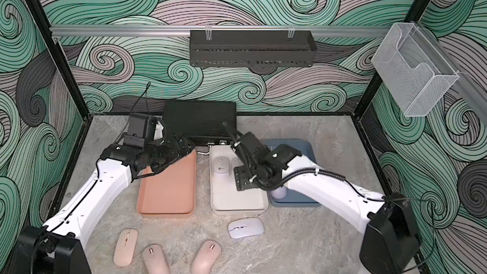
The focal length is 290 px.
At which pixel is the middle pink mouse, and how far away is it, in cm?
(155, 257), 82.6 cm
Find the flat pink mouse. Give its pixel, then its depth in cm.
(126, 245), 85.8 cm
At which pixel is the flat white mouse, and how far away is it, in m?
(238, 227), 0.890 m
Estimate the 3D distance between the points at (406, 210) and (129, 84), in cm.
99.9
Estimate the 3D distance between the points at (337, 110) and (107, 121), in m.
1.003
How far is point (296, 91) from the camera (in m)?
1.208
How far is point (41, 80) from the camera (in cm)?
96.5
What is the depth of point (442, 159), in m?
0.838
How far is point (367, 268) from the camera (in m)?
0.503
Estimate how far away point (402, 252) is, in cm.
47.0
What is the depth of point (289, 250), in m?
0.870
